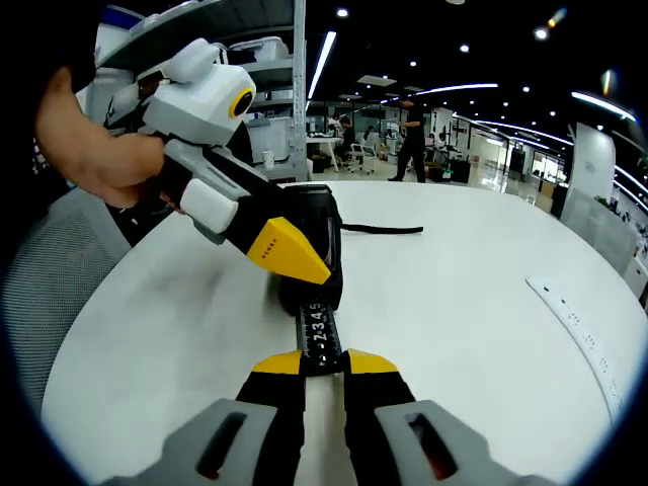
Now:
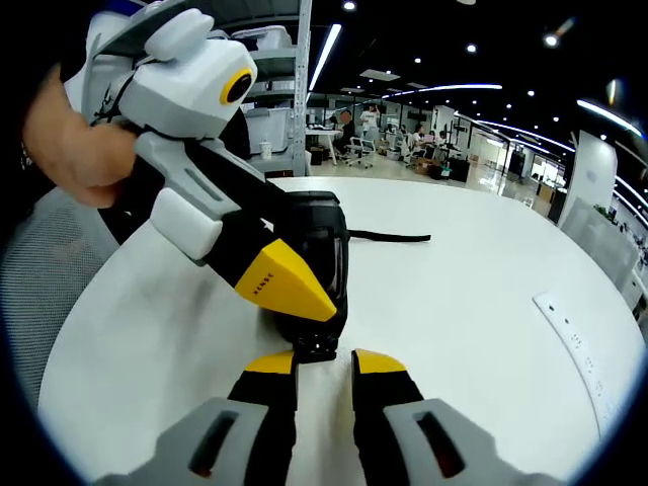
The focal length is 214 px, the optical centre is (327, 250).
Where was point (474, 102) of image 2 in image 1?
[471, 102]
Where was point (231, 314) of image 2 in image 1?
[239, 299]
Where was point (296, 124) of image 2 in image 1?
[296, 132]
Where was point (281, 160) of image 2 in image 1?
[284, 168]
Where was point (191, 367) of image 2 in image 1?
[202, 345]
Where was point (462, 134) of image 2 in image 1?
[461, 135]
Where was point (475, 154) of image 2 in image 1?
[475, 154]
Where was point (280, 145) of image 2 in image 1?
[282, 153]
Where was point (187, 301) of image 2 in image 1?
[199, 290]
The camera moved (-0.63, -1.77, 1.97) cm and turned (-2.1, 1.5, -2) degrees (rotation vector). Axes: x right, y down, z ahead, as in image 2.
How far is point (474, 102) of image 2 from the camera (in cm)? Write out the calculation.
Same point in image 1: (471, 102)
Lens distortion: too large to triangulate
Estimated depth ≈ 376.0 cm
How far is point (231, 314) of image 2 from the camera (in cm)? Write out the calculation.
Same point in image 1: (239, 299)
Lens distortion: too large to triangulate
Estimated depth ≈ 15.5 cm
